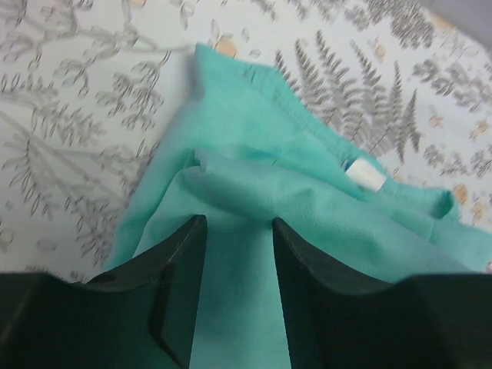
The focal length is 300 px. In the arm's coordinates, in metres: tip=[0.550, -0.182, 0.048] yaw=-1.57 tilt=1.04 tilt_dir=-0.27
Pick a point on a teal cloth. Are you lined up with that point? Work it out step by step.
Teal cloth: at (219, 161)
Going straight down, the gripper lands at: (236, 223)
Gap right in the picture ≈ -0.014 m
Gap up in the picture ≈ 0.029 m
Picture right, in the arm's axes = (cos(yaw), sin(yaw)) = (cos(-1.57), sin(-1.57)) = (0.001, -1.000)
Picture up, in the arm's axes = (-sin(yaw), cos(yaw)) = (1.000, 0.001)
Move = gap right · picture right + gap up · picture up = -0.014 · (0.001, -1.000) + 0.029 · (1.000, 0.001) = (0.029, 0.014) m
New position = tip + move = (0.550, -0.182) + (0.029, 0.014) = (0.579, -0.168) m
Distance to move = √(0.029² + 0.014²) = 0.032 m
Lined up (within 0.02 m)? 0.032 ≥ 0.02, so no
